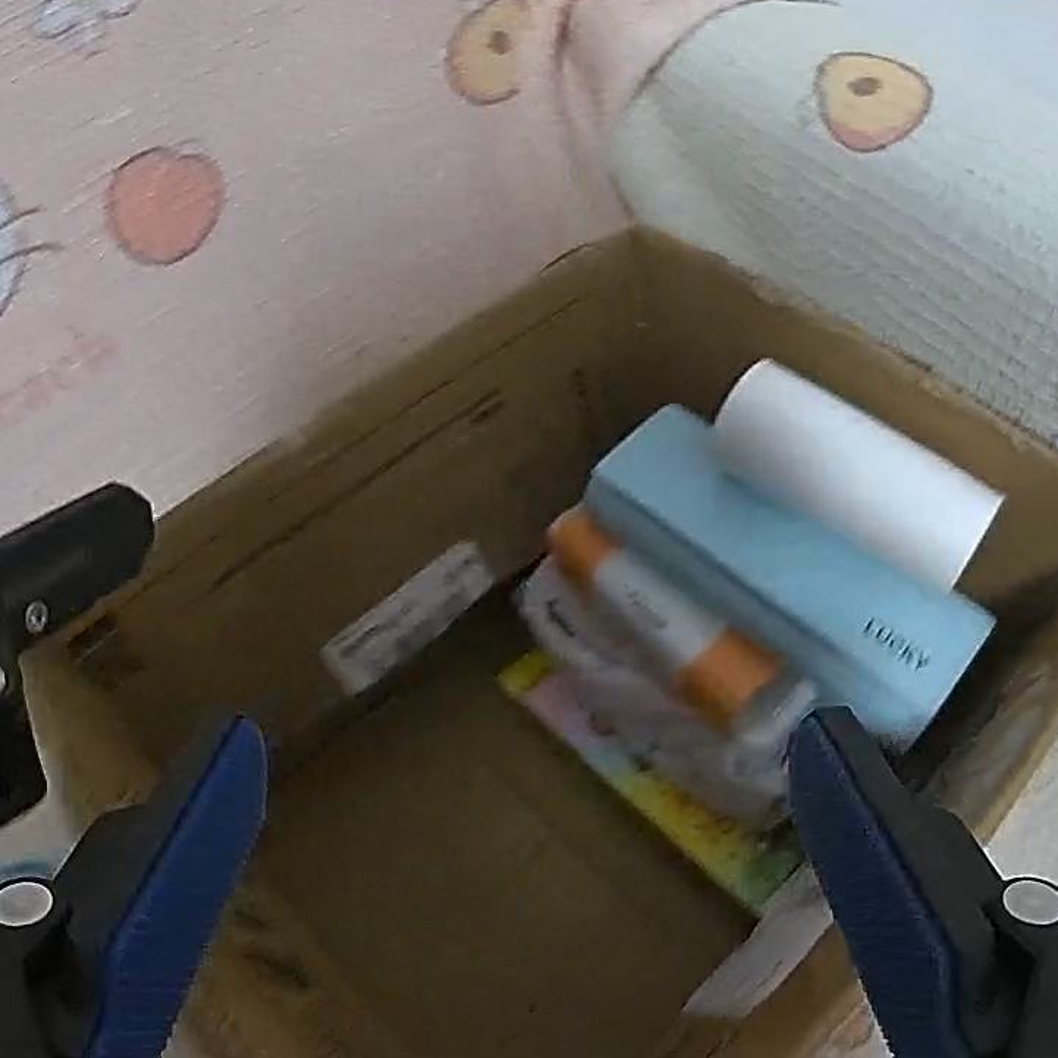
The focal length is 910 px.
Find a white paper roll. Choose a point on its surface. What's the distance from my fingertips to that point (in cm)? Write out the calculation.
Where the fingertips would meet: pixel (524, 721), depth: about 12.9 cm
White paper roll: pixel (863, 465), depth: about 27.8 cm
Forward = object depth - fingertip depth = 27.8 - 12.9 = 14.9 cm
Right of the fingertips: about 11.1 cm
Down from the fingertips: about -3.9 cm
Distance = sqrt(forward^2 + right^2 + down^2) = sqrt(14.9^2 + 11.1^2 + (-3.9)^2) = 19.0 cm
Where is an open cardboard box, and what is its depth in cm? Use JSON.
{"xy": [283, 517], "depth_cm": 33.1}
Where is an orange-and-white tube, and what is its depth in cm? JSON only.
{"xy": [658, 612], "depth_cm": 31.8}
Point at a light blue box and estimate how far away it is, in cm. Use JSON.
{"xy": [797, 583], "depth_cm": 28.9}
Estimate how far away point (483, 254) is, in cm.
50.8
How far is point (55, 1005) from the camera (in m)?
0.064
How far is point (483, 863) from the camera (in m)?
0.356
